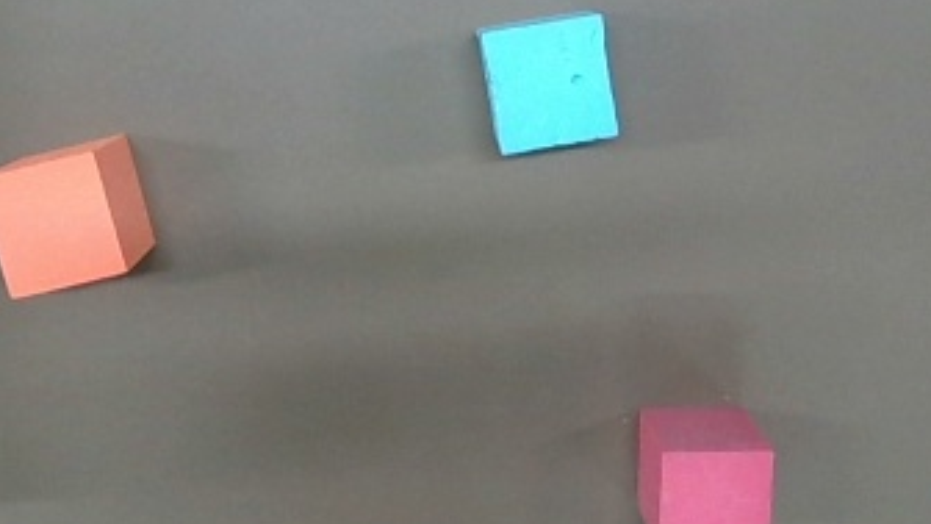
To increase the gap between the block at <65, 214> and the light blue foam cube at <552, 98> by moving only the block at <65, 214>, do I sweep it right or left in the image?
Left
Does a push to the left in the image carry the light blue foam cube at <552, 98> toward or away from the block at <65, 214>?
Toward
